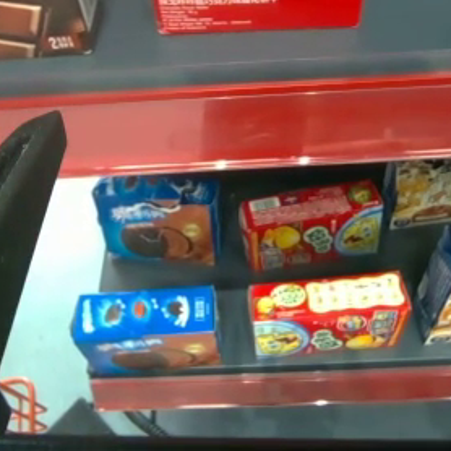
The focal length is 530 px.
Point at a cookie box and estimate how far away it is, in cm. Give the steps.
Location: (346, 312)
Edges: (252, 322), (411, 307)
Span in the image = √((411 - 252)² + (322 - 307)²) = 160 px
Physical span ≈ 12.9 cm
Distance = focal length · physical span / span in the image = 530 · 12.9 / 160 = 42.7 cm
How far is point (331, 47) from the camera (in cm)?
21.4
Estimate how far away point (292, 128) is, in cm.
21.9
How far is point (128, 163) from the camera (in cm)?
22.7
